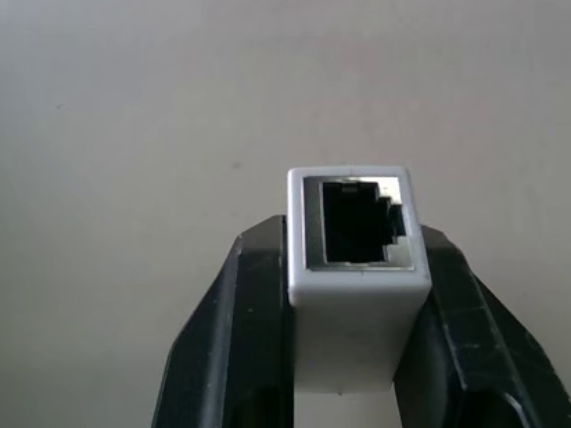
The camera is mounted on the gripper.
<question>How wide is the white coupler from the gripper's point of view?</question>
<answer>My estimate is 1.8 centimetres.</answer>
